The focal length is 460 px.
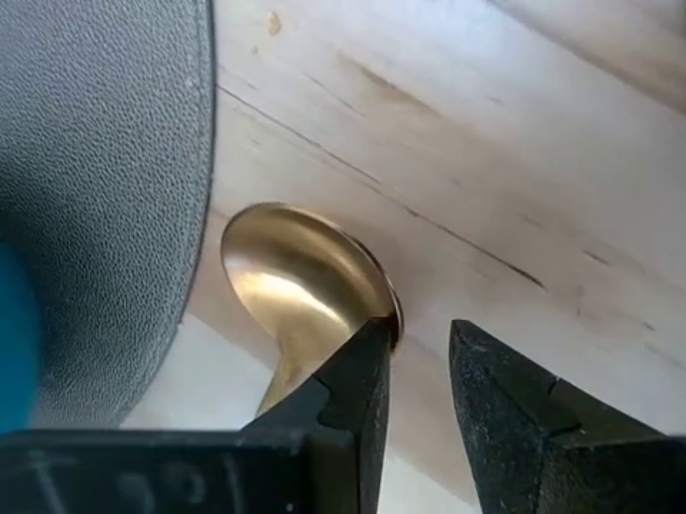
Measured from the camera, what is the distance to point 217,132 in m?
0.13

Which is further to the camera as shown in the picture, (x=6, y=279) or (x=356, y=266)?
(x=6, y=279)

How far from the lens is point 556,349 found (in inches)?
4.40

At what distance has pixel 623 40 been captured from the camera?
0.09 meters

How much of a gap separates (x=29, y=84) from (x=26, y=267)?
60 millimetres

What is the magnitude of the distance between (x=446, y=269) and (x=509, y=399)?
0.05 m

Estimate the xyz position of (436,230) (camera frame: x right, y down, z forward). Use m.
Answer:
(0.023, -0.007, 0.114)

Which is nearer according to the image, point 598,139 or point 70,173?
point 598,139

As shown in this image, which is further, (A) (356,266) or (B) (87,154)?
(B) (87,154)

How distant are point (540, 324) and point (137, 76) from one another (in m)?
0.12

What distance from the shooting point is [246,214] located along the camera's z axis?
0.13 m

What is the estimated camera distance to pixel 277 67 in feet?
0.39

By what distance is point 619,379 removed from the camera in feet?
0.36

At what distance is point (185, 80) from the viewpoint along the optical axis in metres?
0.13

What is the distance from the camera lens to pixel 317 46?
0.11 metres

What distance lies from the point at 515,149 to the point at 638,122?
0.083ft

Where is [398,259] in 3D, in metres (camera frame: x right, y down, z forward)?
(0.014, 0.001, 0.120)

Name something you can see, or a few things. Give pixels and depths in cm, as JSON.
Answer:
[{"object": "gold spoon", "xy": [302, 291], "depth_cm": 12.6}]
